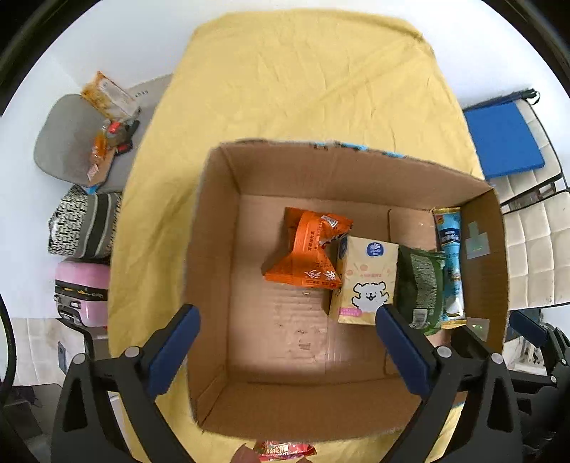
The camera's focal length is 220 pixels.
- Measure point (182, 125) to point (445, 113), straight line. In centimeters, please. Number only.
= 53.3
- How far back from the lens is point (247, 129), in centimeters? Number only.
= 30.0
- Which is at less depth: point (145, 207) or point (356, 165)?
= point (356, 165)
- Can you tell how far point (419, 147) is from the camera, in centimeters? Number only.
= 30.2
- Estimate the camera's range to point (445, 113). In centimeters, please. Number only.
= 32.2
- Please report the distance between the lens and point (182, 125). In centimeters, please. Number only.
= 30.5
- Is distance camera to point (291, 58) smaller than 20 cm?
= no
